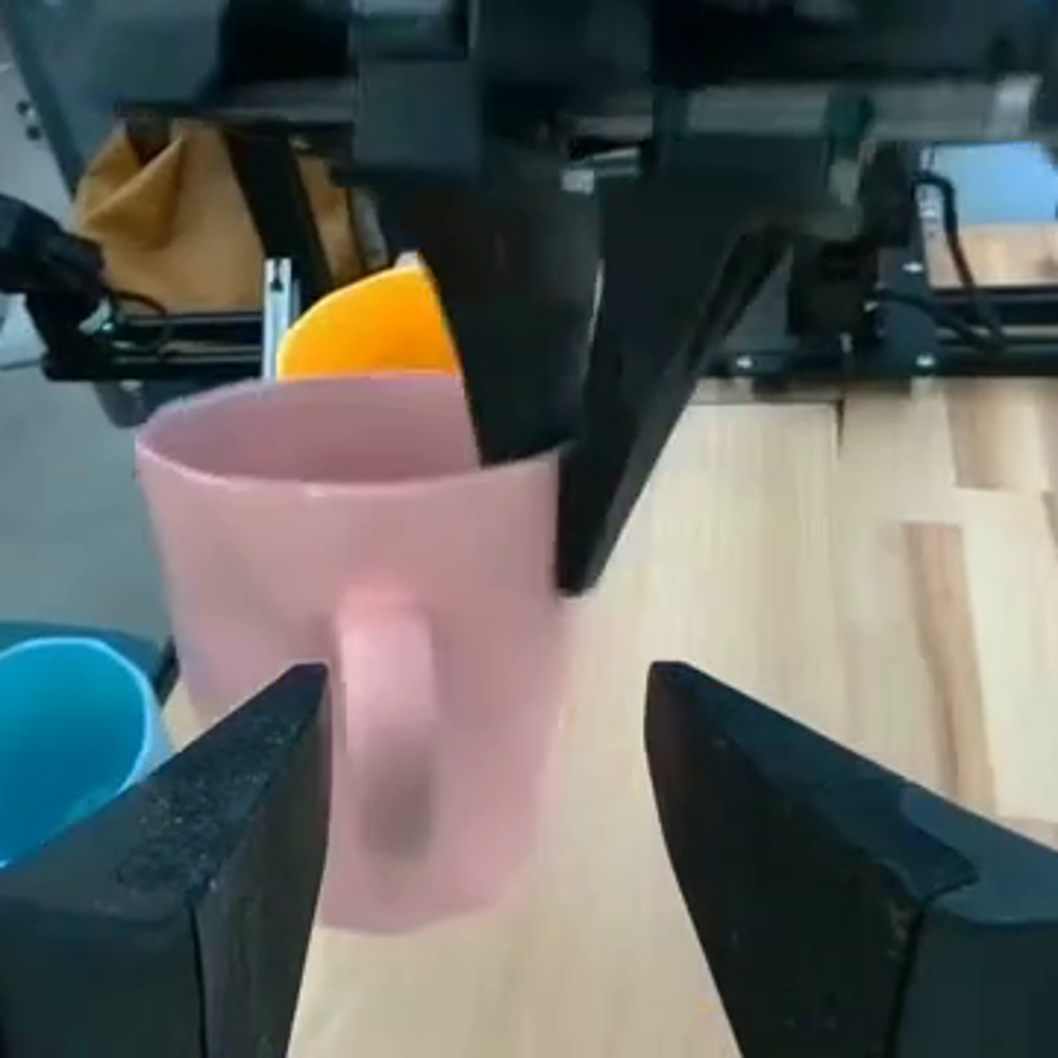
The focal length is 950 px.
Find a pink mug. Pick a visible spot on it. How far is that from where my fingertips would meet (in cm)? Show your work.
Where the fingertips would meet: at (495, 701), depth ≈ 10.9 cm
Pink mug: at (354, 548), depth ≈ 15.2 cm
Ahead = object depth − fingertip depth = 15.2 − 10.9 = 4.3 cm
Right of the fingertips ≈ -1.8 cm
Down from the fingertips ≈ -1.7 cm
Total distance = √(ahead² + right² + down²) = √(4.3² + (-1.8)² + (-1.7)²) = 5.0 cm
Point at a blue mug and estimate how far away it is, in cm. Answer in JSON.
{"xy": [42, 736], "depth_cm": 36.5}
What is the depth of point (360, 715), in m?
0.154
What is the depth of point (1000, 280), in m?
0.650
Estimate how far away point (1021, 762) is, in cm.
42.3
